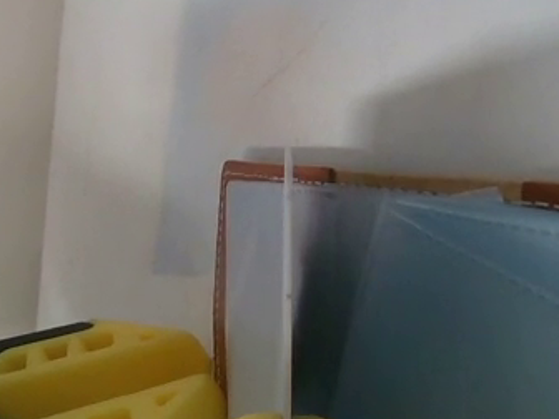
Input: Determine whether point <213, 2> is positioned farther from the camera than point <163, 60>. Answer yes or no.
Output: no
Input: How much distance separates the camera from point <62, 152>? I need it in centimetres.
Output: 52.9 cm
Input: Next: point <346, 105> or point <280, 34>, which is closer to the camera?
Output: point <346, 105>
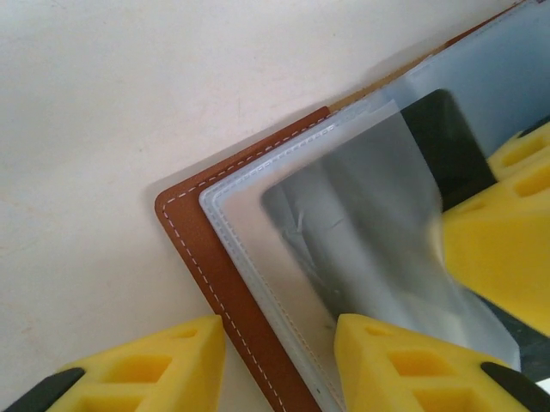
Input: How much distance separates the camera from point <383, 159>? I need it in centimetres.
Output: 10.0 cm
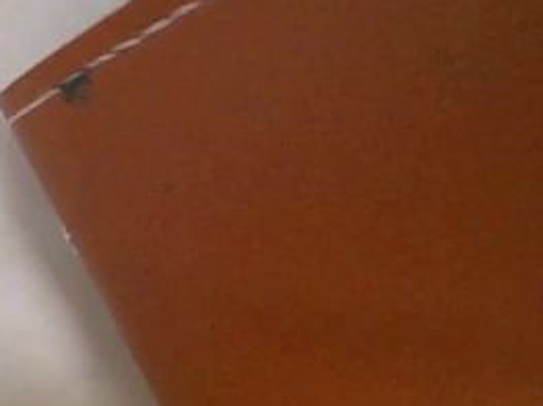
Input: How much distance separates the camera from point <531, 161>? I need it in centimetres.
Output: 6.5 cm
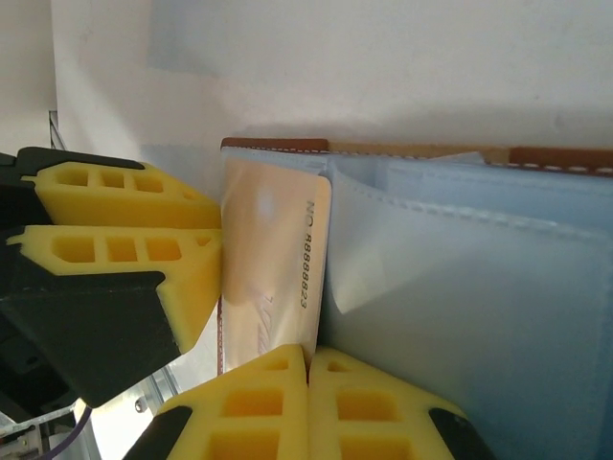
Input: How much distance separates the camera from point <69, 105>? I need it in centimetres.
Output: 40.4 cm
